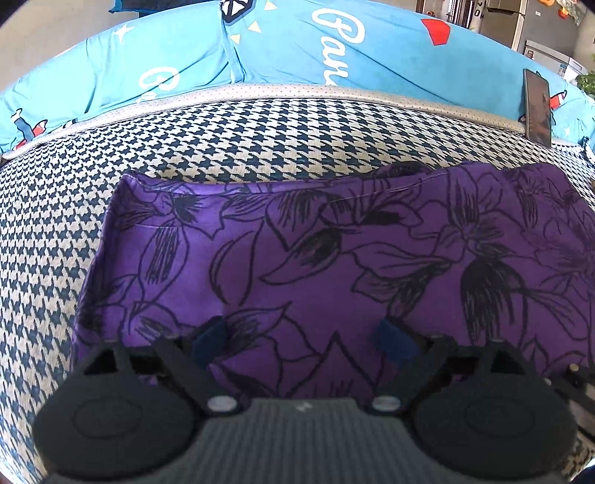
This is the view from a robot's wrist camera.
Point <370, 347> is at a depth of 13.9 centimeters.
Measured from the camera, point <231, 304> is 15.9 centimeters away.
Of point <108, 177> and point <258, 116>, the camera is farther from point <258, 116>.
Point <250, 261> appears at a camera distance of 17.3 centimeters.
